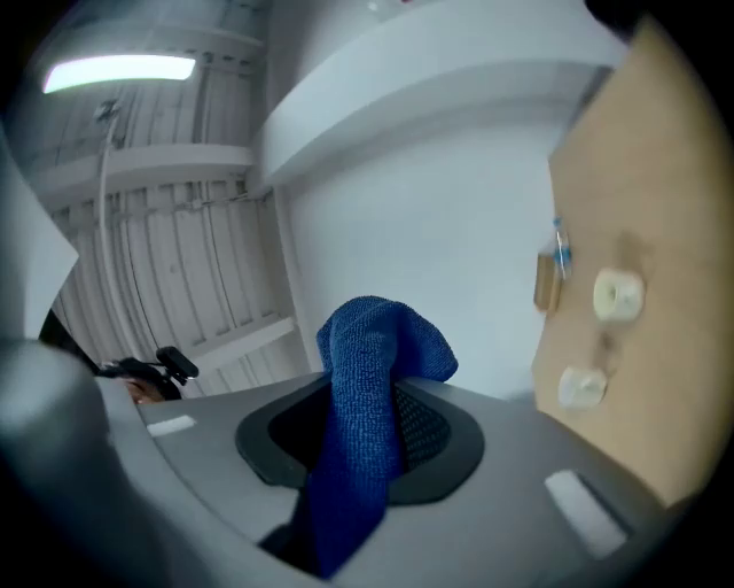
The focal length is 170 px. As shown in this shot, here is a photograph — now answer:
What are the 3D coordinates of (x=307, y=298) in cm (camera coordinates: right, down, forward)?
(-52.4, 7.3, 160.1)

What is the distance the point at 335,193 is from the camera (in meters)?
1.109

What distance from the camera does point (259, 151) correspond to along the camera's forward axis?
1118 millimetres

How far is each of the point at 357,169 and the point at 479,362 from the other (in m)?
1.379

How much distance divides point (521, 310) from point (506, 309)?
7.5 cm

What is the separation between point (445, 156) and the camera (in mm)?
670

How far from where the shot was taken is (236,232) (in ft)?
4.779

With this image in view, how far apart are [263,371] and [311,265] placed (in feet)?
4.295

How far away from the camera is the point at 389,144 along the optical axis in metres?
0.796

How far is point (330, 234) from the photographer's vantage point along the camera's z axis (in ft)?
4.058

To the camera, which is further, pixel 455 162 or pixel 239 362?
pixel 239 362

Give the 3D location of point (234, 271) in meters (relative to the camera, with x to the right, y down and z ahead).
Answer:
(-1.266, -0.184, 1.478)

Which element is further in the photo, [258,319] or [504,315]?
[258,319]

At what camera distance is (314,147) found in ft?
2.869

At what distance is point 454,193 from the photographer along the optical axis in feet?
2.340

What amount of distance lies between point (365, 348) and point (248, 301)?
1.928m

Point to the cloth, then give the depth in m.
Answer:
(369, 391), 0.075 m

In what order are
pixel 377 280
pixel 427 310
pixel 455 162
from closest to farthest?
pixel 455 162
pixel 427 310
pixel 377 280
